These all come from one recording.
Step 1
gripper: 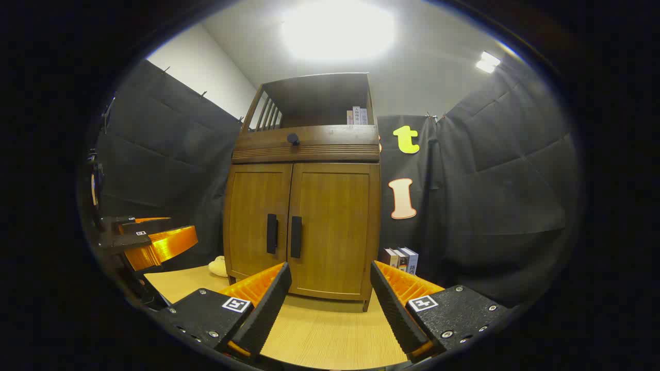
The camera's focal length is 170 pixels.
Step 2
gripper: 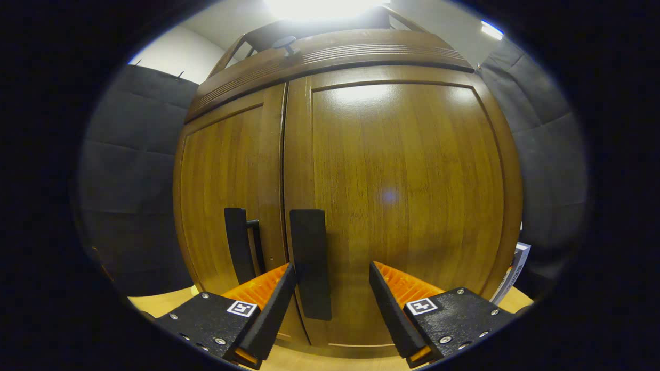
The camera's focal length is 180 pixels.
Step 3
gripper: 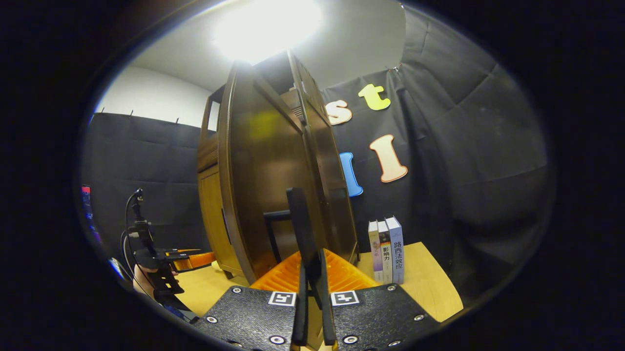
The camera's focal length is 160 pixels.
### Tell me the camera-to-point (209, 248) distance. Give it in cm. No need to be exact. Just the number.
100

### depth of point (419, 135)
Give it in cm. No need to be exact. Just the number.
70

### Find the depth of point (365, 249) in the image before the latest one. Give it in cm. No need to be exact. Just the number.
15

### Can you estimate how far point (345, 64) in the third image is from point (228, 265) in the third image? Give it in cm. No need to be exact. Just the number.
194

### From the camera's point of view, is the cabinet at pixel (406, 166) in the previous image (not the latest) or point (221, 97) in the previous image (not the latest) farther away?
point (221, 97) in the previous image (not the latest)

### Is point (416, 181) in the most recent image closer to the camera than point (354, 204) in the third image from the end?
no

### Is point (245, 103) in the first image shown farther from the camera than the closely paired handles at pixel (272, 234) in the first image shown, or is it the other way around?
point (245, 103) in the first image shown

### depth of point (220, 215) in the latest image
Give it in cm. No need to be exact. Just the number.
49

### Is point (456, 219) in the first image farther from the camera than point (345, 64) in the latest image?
no

